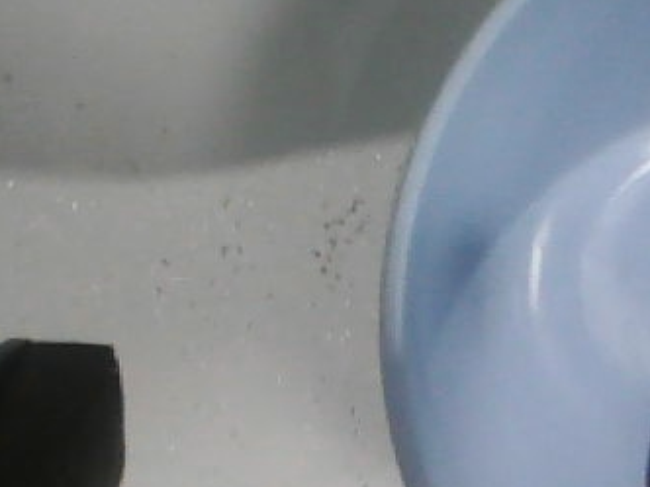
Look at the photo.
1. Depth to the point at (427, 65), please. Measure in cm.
Roughly 19.1cm from the viewpoint.
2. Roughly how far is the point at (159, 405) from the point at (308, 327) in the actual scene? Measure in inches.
I'd say 1.3in.
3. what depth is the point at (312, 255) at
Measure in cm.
I'd say 19.2cm.
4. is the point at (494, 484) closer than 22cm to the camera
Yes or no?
Yes.
